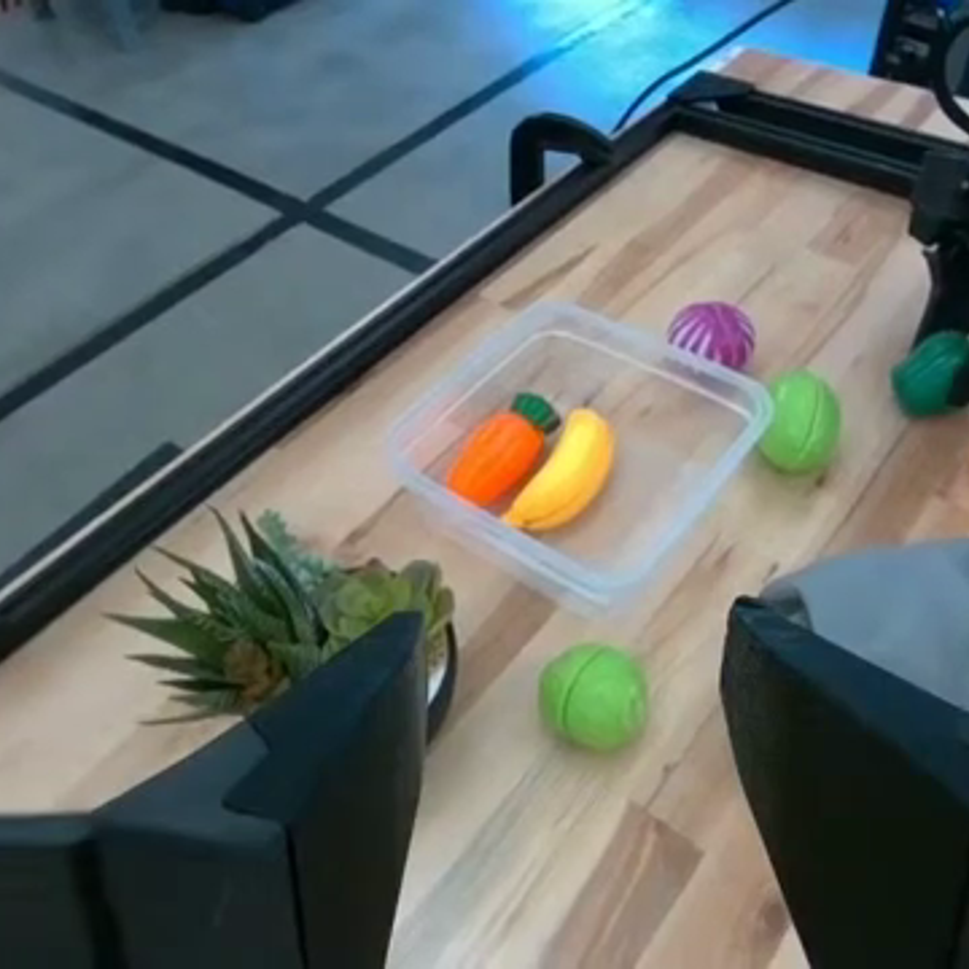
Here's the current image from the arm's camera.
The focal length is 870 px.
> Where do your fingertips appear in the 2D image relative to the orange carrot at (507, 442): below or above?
The fingertips appear below the orange carrot at (507, 442) in the 2D image.
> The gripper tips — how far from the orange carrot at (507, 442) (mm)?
The gap between the jaw tips and the orange carrot at (507, 442) is about 406 mm.
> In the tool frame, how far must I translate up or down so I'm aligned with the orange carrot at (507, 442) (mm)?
In the gripper frame, the vertical correction needed to align with the orange carrot at (507, 442) is 92 mm down.
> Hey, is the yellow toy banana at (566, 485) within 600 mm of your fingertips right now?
Yes
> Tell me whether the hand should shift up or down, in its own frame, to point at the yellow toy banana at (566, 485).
In gripper coordinates, pointing straight at the yellow toy banana at (566, 485) requires the gripper to move down.
